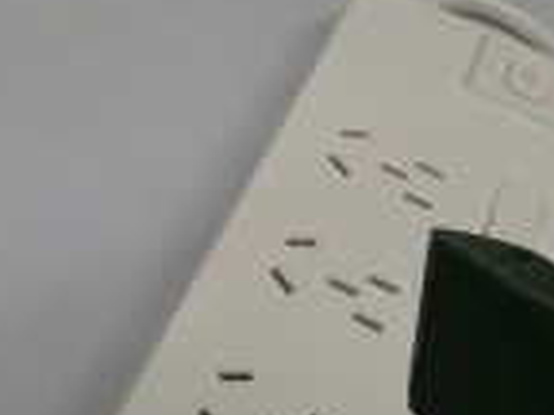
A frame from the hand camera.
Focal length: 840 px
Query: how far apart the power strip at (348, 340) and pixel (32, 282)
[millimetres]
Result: Somewhere around 85 mm.
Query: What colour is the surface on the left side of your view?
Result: The surface on the left is grey.
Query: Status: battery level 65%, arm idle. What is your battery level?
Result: My battery level is 65%.
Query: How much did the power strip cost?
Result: I can't tell the power strip's price from a photo.
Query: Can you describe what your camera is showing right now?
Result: I see a white power strip with groups of dark slots, lying at an angle on a plain grey surface. A dark object covers part of the lower right, and a bit of pale cable shows at the top right.
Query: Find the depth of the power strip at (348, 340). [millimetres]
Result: Depth: 209 mm.
